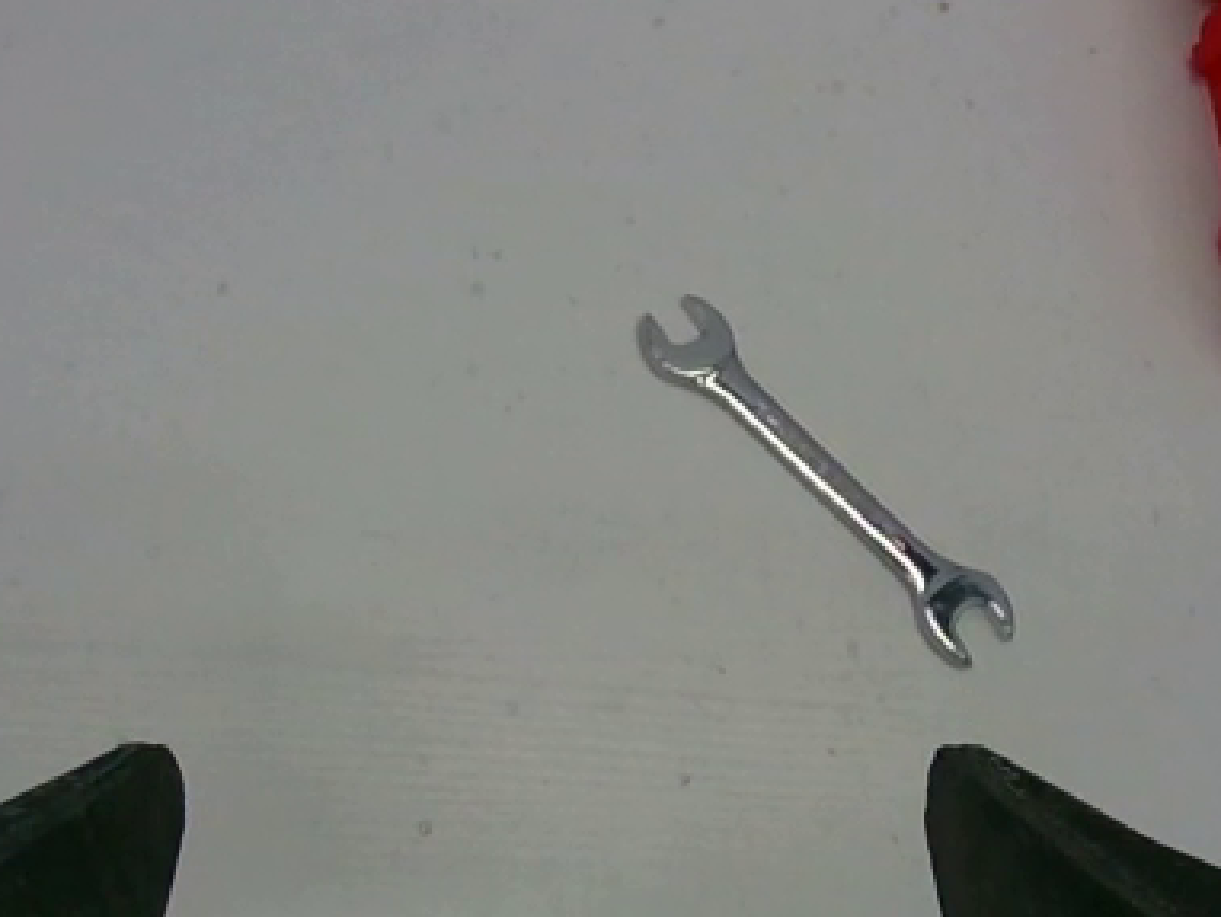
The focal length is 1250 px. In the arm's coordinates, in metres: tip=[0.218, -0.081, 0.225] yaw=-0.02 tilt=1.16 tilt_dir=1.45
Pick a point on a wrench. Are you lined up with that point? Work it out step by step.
Wrench: at (944, 586)
Going straight down, the gripper lands at: (405, 890)
Gap right in the picture ≈ 0.185 m
Gap up in the picture ≈ 0.109 m
Picture right, in the arm's axes = (cos(yaw), sin(yaw)) = (cos(-0.02), sin(-0.02)) = (1.000, -0.020)
Picture up, in the arm's axes = (-sin(yaw), cos(yaw)) = (0.020, 1.000)
Move = gap right * picture right + gap up * picture up = 0.185 * (1.000, -0.020) + 0.109 * (0.020, 1.000) = (0.187, 0.105) m
Target = tip + move = (0.218, -0.081) + (0.187, 0.105) = (0.405, 0.024) m
Length of the move = sqrt(0.187^2 + 0.105^2) = 0.214 m
Lined up (within 0.02 m)? 0.214 >= 0.02, so no
